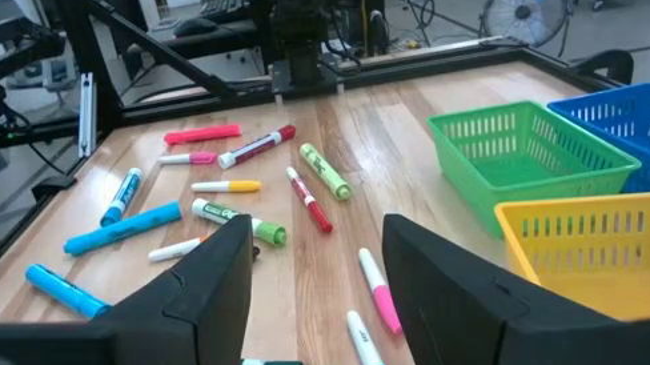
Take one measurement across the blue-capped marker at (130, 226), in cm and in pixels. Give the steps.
Real span ≈ 12.0 cm
Opposite edges: (64, 250), (179, 209)
Apparent span = √((179 − 64)² + (250 − 209)²) = 122 px
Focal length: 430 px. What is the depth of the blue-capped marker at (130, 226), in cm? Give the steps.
Distance from the camera = focal length × real span / apparent span = 430 × 12.0 / 122 = 42.3 cm
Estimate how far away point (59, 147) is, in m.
0.786
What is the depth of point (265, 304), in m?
0.332
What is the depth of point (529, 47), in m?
0.728
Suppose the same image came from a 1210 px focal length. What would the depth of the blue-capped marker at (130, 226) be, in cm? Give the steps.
Distance from the camera = focal length × real span / apparent span = 1210 × 12.0 / 122 = 119.0 cm
